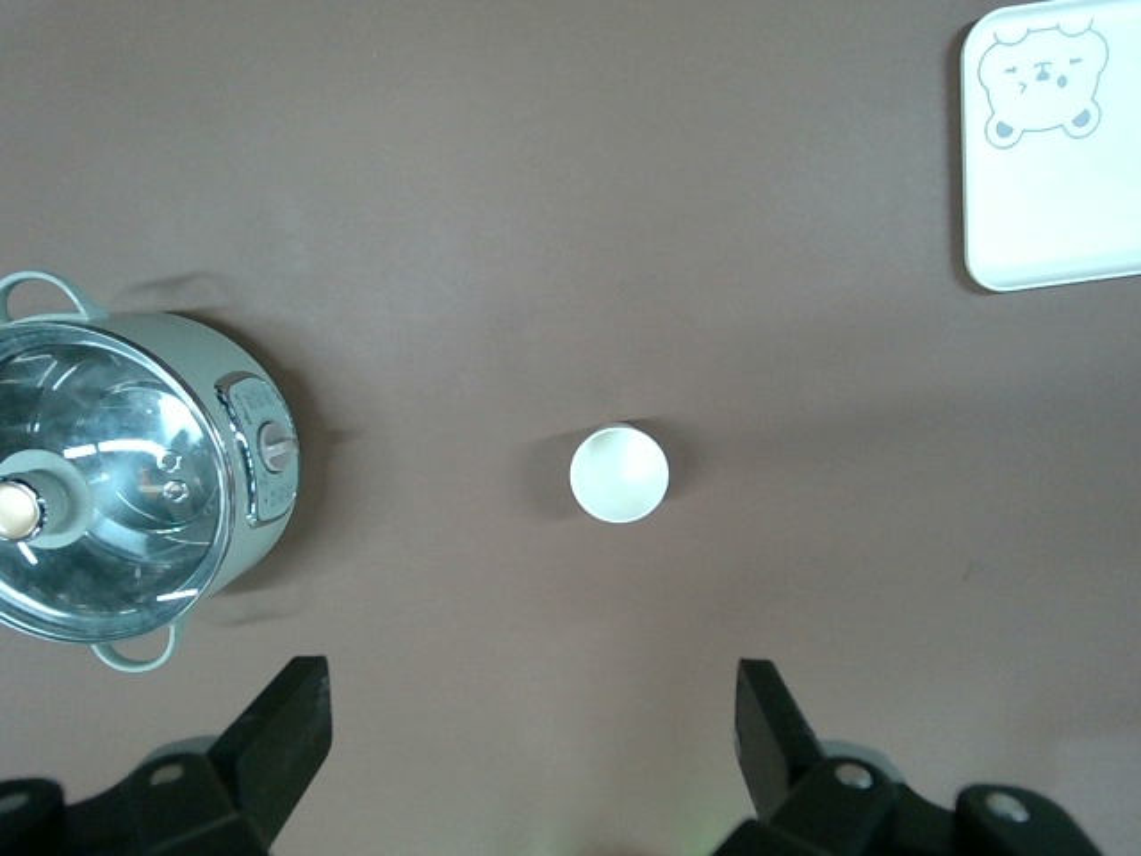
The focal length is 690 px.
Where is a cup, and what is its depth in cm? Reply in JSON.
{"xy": [619, 471], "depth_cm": 54.6}
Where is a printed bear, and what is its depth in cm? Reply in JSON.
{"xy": [1040, 79], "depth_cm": 55.9}
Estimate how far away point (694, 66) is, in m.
0.56
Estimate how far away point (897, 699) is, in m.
0.66
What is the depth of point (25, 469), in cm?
46.2
